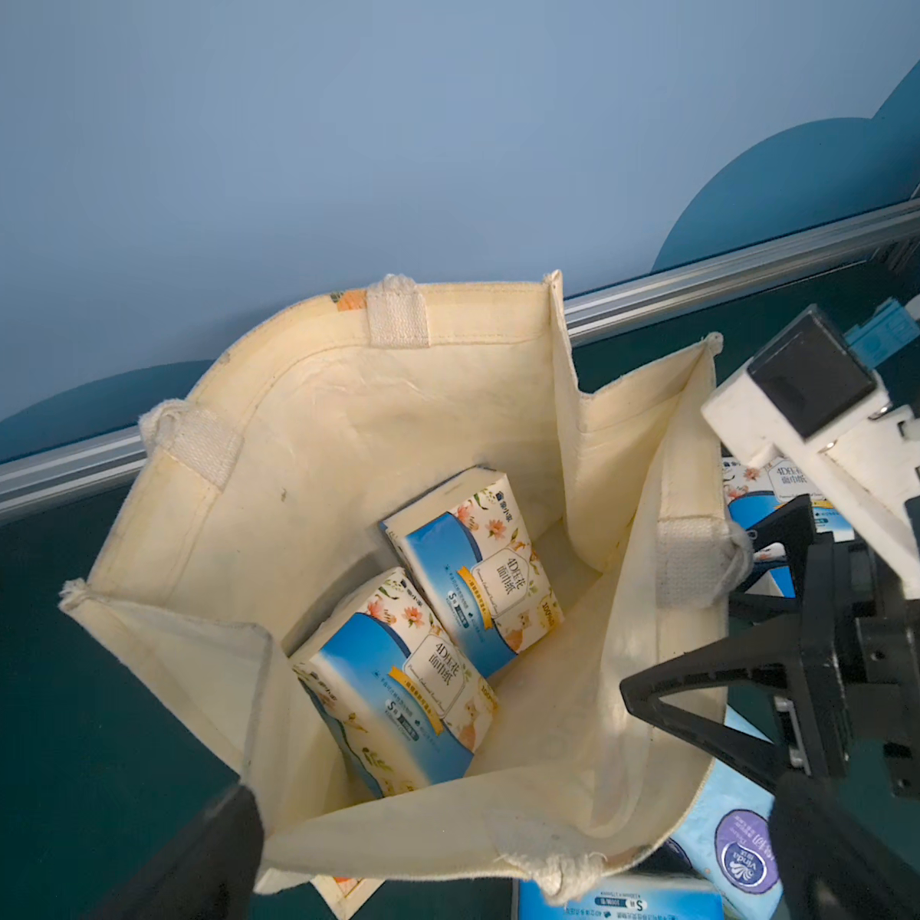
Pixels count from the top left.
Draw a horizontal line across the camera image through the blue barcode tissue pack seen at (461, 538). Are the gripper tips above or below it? below
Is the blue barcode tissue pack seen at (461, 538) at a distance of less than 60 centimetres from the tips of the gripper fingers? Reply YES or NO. YES
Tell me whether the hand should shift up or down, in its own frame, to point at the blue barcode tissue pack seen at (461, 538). down
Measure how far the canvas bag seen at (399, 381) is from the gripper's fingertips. around 24.0 centimetres
